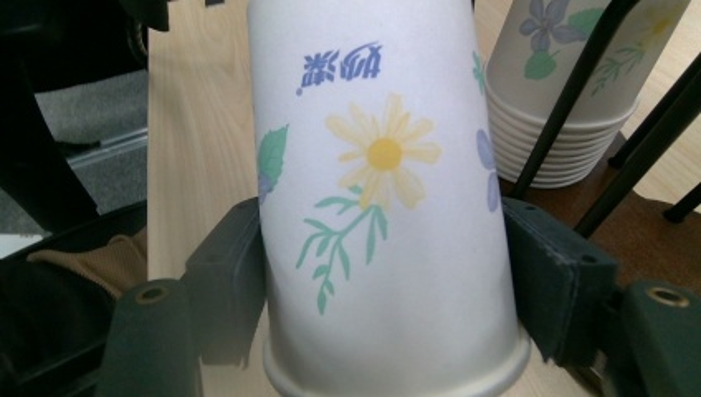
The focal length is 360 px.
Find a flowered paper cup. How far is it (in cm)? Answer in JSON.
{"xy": [392, 311], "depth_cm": 5.5}
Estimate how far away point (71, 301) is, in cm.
25.5
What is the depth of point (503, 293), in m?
0.063
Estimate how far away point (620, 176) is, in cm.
12.3
